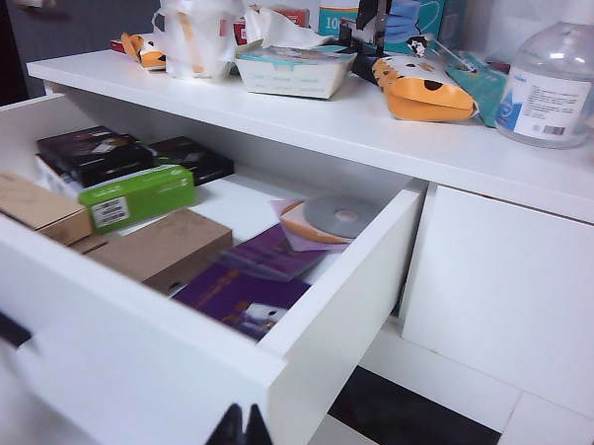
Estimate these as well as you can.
Query: Which side edge of the frame is the bottle at <547, 106> farthest from: left or right?
[A] left [B] right
Result: A
Query: After a vertical flip of this frame, where would the bottle at <547, 106> appear: right or left?
[A] left [B] right
Result: B
